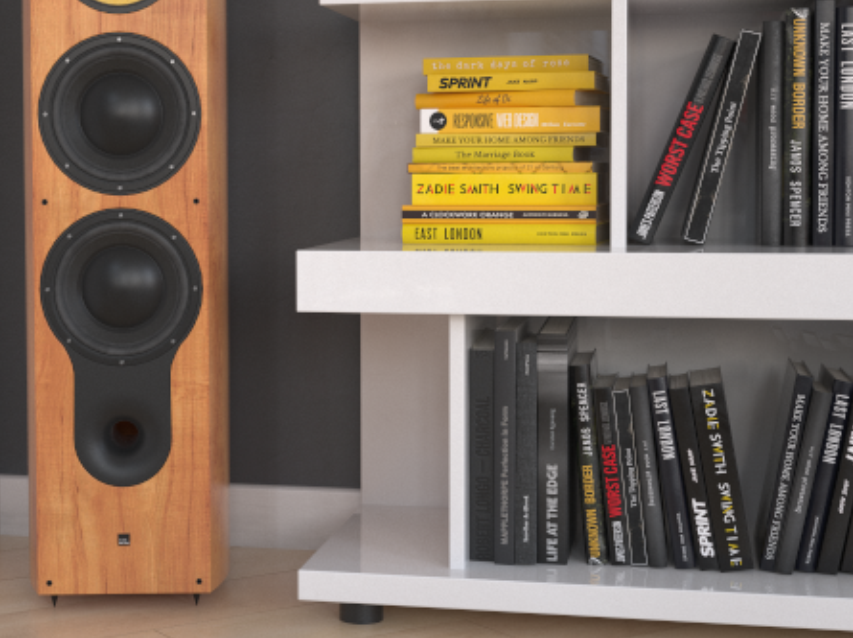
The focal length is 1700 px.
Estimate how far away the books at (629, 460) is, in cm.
231.7
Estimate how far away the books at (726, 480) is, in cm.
228.9
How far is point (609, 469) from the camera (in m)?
2.303
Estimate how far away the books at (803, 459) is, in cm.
225.7
